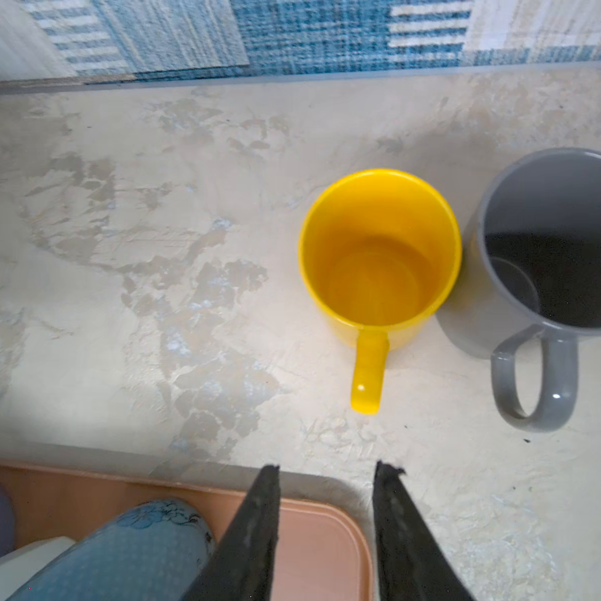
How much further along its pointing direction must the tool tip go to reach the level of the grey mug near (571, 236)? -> About 12.0 cm.
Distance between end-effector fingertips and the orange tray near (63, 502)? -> Roughly 26.5 cm.
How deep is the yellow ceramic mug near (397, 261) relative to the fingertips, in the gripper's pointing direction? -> That'd be 17.5 cm.
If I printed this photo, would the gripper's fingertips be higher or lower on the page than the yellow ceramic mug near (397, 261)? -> In the photo, the gripper's fingertips appear lower than the yellow ceramic mug near (397, 261).
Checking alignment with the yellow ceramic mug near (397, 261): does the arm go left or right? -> My answer: right.
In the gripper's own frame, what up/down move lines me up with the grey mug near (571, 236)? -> Shift 3.0 cm up.
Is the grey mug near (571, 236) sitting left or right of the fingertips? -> I'd say right.
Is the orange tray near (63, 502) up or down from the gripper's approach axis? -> It's down.
